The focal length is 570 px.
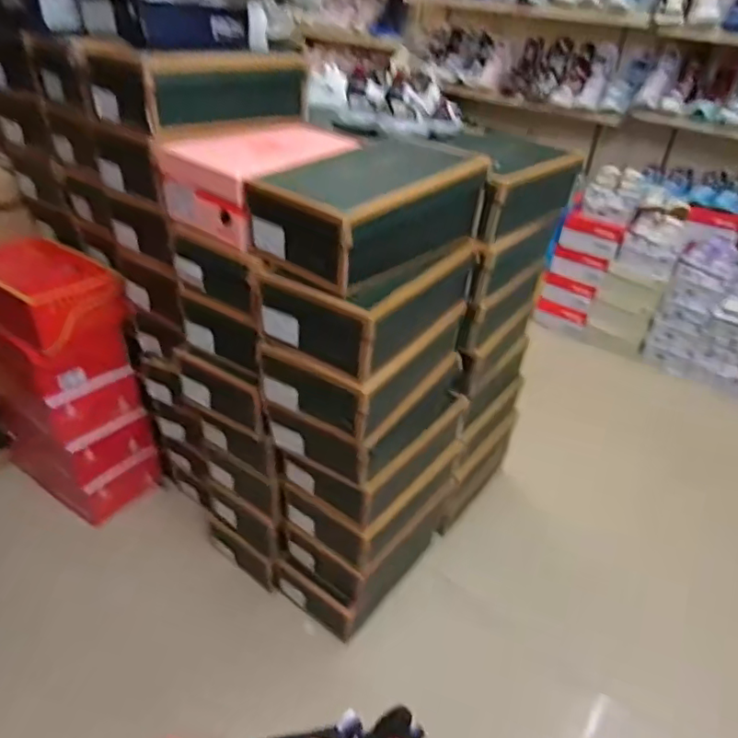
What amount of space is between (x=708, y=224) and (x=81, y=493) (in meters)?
2.15

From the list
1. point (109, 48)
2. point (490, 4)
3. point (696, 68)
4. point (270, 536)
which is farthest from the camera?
point (490, 4)

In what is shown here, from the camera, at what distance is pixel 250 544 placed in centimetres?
118.4

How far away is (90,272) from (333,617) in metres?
0.81

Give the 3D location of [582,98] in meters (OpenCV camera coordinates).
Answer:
(0.818, -1.036, 2.136)

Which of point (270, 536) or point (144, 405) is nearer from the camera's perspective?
point (270, 536)

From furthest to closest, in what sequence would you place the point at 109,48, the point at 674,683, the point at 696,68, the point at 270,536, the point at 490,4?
the point at 490,4, the point at 696,68, the point at 674,683, the point at 270,536, the point at 109,48

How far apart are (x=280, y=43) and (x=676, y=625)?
1867 mm

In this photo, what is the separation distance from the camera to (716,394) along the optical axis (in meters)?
1.98

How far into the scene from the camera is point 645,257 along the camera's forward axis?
2.01 m

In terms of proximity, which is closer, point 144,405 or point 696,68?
point 144,405

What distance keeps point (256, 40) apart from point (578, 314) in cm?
148.3

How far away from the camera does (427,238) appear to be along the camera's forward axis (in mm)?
823

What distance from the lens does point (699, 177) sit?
7.129 feet

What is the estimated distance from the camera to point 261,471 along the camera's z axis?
1043 millimetres

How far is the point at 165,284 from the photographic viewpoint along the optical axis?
1.02 meters

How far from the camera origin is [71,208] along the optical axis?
1.14m

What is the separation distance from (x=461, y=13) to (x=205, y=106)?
195.4cm

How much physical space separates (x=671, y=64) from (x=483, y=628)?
2088 mm

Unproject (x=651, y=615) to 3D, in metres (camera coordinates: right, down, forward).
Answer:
(0.816, 0.712, 1.632)

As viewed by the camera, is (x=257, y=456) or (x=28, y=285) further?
(x=28, y=285)

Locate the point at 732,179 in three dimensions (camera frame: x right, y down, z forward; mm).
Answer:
(1349, -700, 2057)

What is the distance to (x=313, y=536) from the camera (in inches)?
42.20
